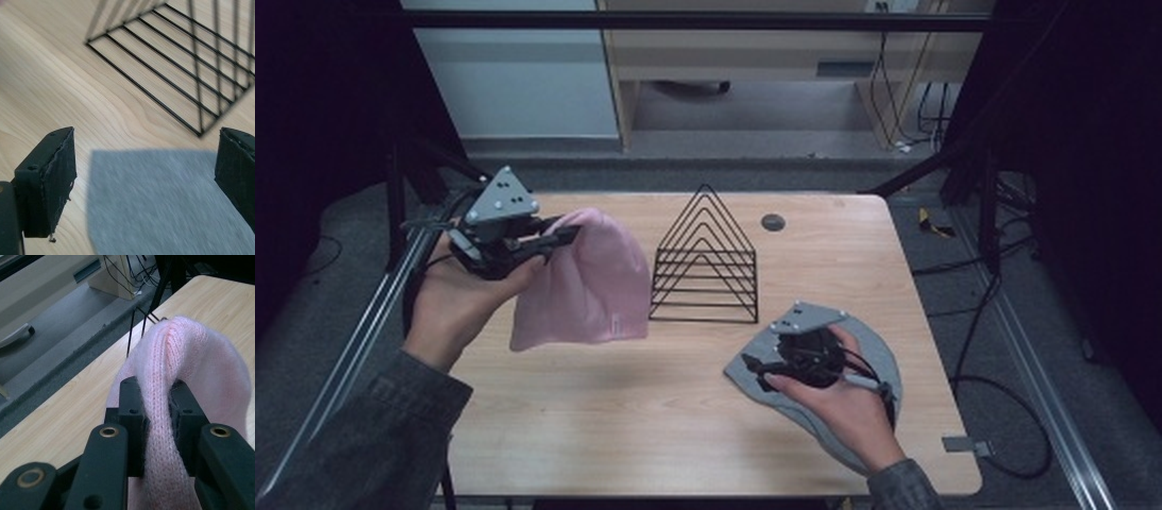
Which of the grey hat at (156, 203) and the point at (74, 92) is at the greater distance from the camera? the point at (74, 92)
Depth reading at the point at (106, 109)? 25.0 centimeters
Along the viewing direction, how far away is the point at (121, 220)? 18.6 centimeters
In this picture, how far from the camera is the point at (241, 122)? 25.4 centimeters
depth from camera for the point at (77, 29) 32.0 centimeters
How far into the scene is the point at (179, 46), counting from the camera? 31.2 centimeters
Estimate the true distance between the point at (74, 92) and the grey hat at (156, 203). 14.8 centimeters
